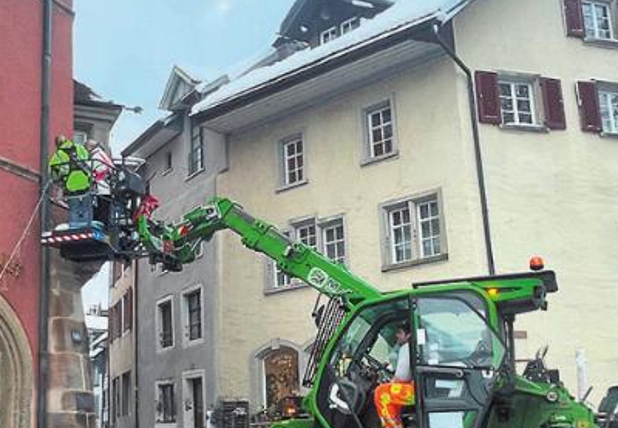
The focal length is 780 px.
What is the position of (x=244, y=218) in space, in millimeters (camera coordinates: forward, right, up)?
(9007, -744, -55)

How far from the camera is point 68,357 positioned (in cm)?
1018

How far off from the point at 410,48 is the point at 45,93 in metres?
8.92

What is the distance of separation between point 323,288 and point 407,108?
1042 cm

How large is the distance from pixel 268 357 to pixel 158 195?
796 cm

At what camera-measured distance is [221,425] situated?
59.9ft

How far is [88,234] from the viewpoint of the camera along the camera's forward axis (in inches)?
369

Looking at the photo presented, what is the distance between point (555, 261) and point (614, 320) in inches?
65.6

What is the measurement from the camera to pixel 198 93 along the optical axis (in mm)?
23051

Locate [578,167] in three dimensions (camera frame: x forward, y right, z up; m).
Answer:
(17.63, 5.72, 0.97)

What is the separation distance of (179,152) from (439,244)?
1004cm

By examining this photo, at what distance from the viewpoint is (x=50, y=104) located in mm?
10789

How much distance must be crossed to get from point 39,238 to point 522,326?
981 cm

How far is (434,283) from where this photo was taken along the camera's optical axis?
7.48 meters

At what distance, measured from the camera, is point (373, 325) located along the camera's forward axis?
7431 mm

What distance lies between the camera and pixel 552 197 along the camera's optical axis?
17185 millimetres

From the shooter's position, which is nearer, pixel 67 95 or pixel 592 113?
pixel 67 95

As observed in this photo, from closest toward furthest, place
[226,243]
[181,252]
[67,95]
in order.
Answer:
[181,252]
[67,95]
[226,243]

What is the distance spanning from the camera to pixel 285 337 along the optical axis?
19.0m

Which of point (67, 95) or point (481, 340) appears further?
point (67, 95)

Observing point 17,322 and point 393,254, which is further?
point 393,254

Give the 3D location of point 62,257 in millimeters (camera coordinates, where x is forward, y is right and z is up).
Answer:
(10222, -3311, -578)

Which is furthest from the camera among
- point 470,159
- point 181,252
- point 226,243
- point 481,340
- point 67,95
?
point 226,243
